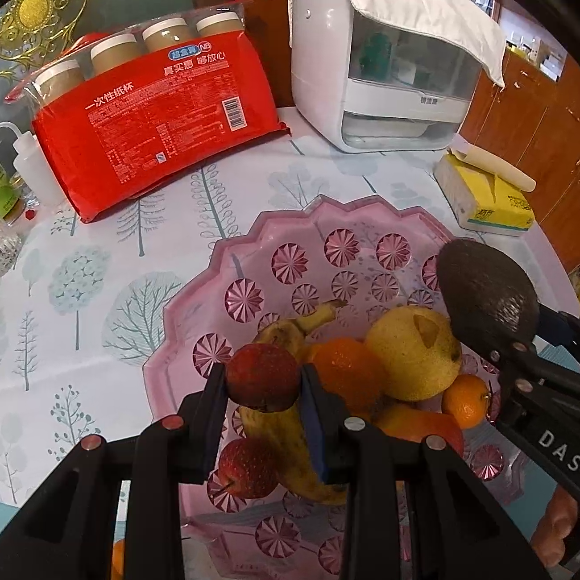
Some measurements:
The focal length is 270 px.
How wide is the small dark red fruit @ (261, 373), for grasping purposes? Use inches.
~1.2 in
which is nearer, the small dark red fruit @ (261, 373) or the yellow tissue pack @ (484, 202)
the small dark red fruit
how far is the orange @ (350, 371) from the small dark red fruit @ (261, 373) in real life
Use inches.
~2.2 in
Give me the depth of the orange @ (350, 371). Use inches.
~5.2 in
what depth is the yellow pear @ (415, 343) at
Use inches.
~5.7 in
